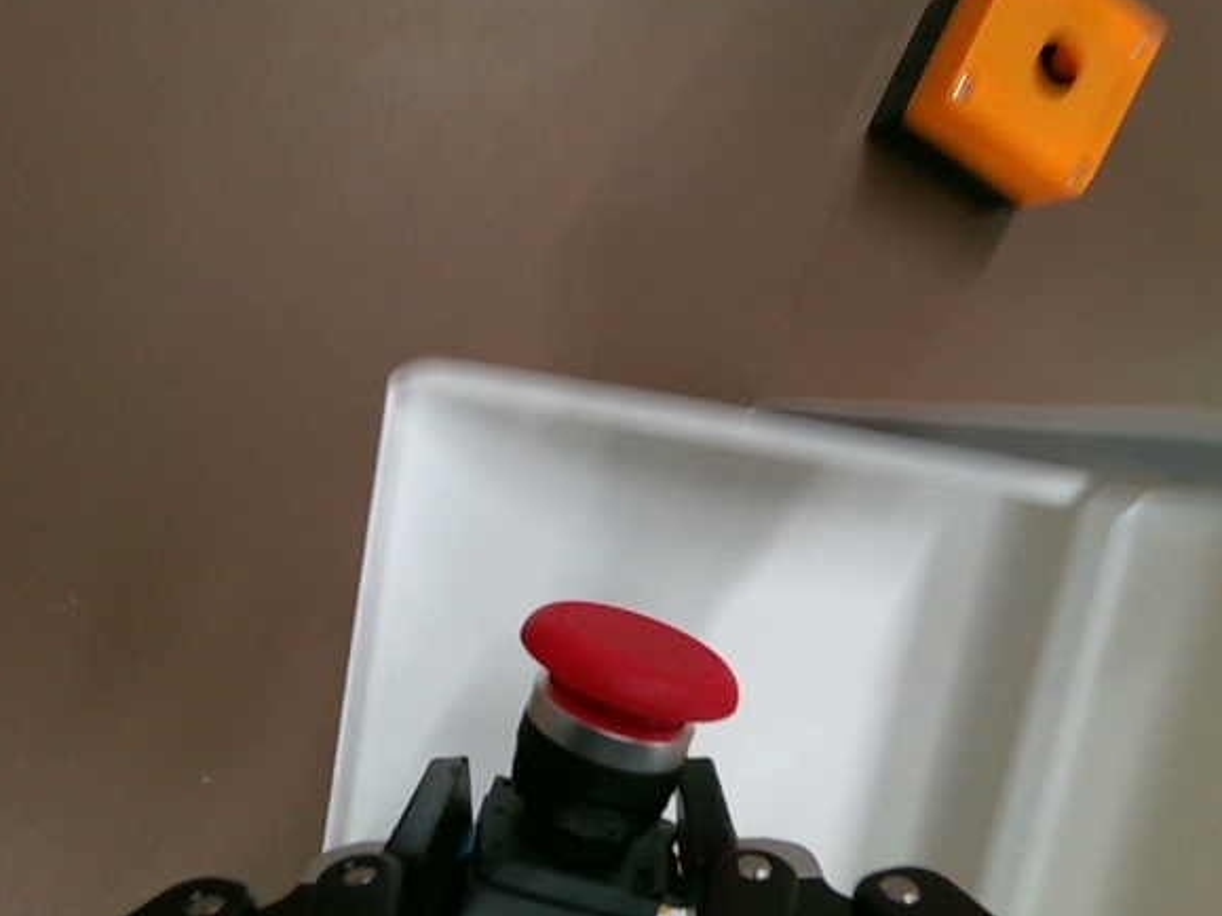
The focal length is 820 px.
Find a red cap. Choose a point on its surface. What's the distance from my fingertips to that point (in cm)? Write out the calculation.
Where the fingertips would meet: pixel (571, 798), depth: about 16.4 cm
Red cap: pixel (632, 676), depth: about 12.7 cm
Ahead = object depth - fingertip depth = 12.7 - 16.4 = -3.7 cm
Right of the fingertips: about 1.2 cm
Down from the fingertips: about -3.3 cm
Distance = sqrt(ahead^2 + right^2 + down^2) = sqrt((-3.7)^2 + 1.2^2 + (-3.3)^2) = 5.1 cm
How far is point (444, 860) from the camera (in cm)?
13.4
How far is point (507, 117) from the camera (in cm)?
33.7
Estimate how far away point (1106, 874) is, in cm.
18.6
